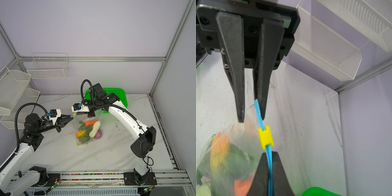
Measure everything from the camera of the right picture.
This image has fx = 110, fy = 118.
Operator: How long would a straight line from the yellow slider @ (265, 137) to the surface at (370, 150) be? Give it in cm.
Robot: 57.4 cm
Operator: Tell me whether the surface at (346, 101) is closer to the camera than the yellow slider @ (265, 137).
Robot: Nope
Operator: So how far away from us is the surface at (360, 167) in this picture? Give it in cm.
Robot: 52.9 cm
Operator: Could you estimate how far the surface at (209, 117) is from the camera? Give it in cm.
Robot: 30.7 cm
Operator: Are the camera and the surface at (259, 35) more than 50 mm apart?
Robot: Yep
